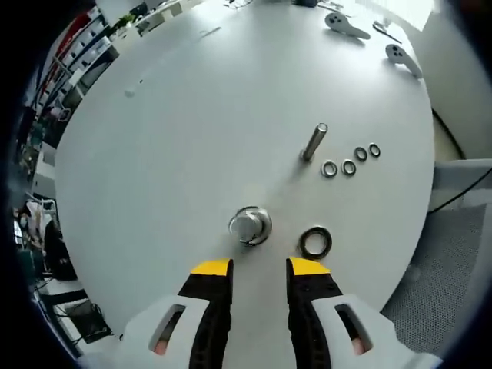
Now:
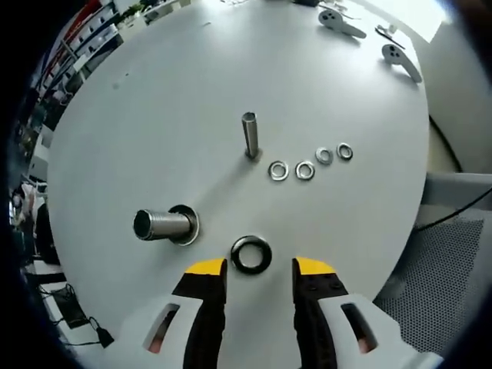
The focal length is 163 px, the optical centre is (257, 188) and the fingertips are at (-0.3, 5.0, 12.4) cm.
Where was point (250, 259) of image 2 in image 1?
[315, 247]
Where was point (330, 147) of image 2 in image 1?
[363, 146]
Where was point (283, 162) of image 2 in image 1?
[331, 161]
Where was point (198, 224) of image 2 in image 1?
[269, 222]
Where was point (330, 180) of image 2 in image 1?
[368, 174]
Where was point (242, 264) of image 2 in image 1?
[308, 252]
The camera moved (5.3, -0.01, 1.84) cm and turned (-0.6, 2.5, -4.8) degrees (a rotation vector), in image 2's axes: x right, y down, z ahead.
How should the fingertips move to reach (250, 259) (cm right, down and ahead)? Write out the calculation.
Match in image 1: (315, 247)
Lens distortion: too large to triangulate
Depth by eye ≈ 13.5 cm
Right of the camera ≈ -0.5 cm
Down from the camera ≈ 6.3 cm
From the fingertips = (right, down, depth) − fingertips = (-0.5, 6.3, 13.5) − (-0.3, 5.0, 12.4) = (-0.2, 1.3, 1.1) cm
Would the fingertips close on that exact spot? maybe
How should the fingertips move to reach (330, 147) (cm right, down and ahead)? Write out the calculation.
Match in image 1: (363, 146)
Lens distortion: too large to triangulate
Depth by eye ≈ 15.5 cm
Right of the camera ≈ 7.6 cm
Down from the camera ≈ -4.3 cm
From the fingertips = (right, down, depth) − fingertips = (7.6, -4.3, 15.5) − (-0.3, 5.0, 12.4) = (7.9, -9.3, 3.1) cm
Would the fingertips close on that exact spot? no
